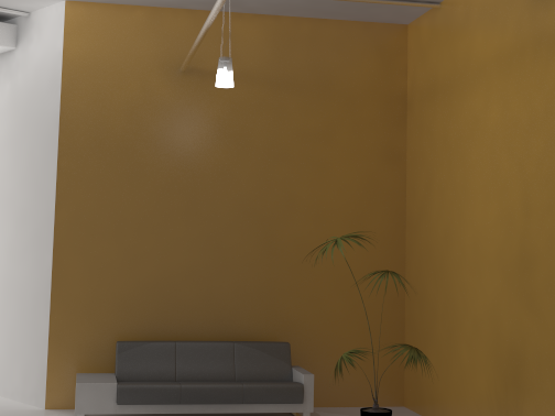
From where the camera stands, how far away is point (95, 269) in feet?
35.5

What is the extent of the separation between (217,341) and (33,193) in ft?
8.89

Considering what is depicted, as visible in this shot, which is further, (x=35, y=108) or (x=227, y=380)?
(x=35, y=108)

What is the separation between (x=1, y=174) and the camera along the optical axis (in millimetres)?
11820

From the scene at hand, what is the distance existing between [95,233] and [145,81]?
180cm

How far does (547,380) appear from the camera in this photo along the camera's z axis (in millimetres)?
7962

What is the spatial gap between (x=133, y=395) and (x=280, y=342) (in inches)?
72.1

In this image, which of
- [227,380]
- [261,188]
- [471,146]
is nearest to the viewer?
[471,146]

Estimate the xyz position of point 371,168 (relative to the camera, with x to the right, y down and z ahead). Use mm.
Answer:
(1108, -463, 11484)

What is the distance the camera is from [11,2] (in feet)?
36.2

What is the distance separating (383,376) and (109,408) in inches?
130

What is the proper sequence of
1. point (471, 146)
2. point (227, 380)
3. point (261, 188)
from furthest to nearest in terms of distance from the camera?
point (261, 188) → point (227, 380) → point (471, 146)

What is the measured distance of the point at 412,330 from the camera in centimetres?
1123

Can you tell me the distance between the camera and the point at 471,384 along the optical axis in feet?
31.2

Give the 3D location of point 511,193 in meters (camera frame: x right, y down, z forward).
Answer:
(2.08, -0.13, 8.68)

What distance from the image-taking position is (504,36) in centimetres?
887

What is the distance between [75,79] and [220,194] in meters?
2.08

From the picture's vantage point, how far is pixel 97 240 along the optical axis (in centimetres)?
1084

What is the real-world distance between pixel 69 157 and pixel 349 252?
132 inches

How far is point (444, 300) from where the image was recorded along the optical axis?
10.3 m

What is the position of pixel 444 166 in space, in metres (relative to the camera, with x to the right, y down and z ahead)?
(1.77, -0.44, 10.34)

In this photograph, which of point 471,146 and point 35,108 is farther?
point 35,108

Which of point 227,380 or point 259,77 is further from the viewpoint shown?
point 259,77
